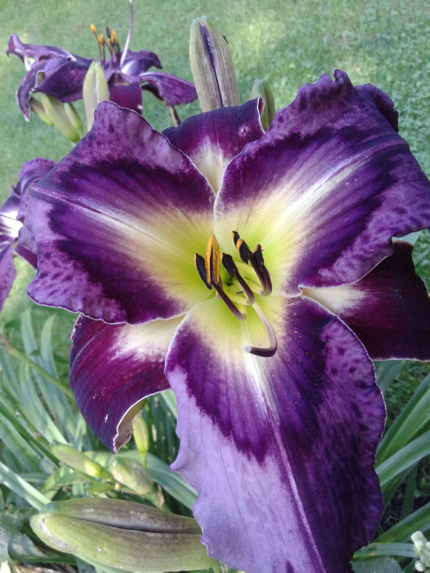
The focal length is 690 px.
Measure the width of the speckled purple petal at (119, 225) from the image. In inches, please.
I'd say 2.6 in.
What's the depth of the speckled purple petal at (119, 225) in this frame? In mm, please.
Depth: 215 mm.
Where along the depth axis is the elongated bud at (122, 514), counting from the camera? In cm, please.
Its depth is about 22.7 cm.
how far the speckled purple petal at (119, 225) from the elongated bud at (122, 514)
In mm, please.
About 95 mm, straight-line.
